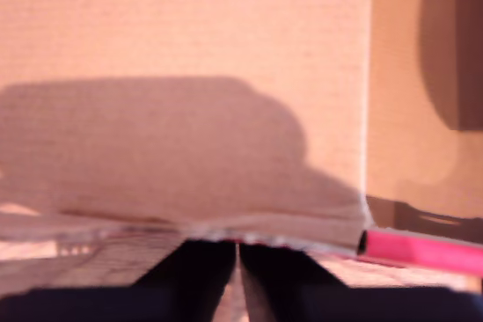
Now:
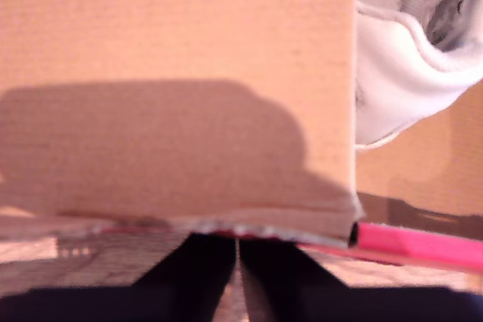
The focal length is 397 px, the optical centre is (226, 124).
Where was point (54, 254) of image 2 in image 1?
[55, 250]
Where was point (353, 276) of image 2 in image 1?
[355, 274]
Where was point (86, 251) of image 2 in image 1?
[87, 248]
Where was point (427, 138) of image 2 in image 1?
[432, 139]
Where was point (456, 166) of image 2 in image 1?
[461, 168]
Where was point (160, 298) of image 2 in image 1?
on the gripper
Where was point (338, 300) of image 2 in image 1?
on the gripper
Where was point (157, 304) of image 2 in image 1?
on the gripper
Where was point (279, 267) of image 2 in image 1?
on the gripper
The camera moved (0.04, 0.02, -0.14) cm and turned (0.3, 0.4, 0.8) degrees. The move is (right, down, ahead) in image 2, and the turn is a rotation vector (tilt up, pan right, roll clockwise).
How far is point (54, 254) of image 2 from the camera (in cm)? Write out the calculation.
Match in image 1: (55, 250)
Lens distortion: small
Corrected for the turn = (55, 250) rotated by (-0.3, -0.4, -0.8) degrees = (53, 255)
Parallax in x = 53 - 54 = -1 px, too small to triangulate
Estimated depth ~ 18.5 cm
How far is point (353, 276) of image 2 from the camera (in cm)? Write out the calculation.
Match in image 1: (355, 274)
Lens distortion: small
Corrected for the turn = (355, 274) rotated by (-0.3, -0.4, -0.8) degrees = (354, 274)
Parallax in y = 274 - 276 = -2 px, too small to triangulate
Estimated depth ~ 21.5 cm
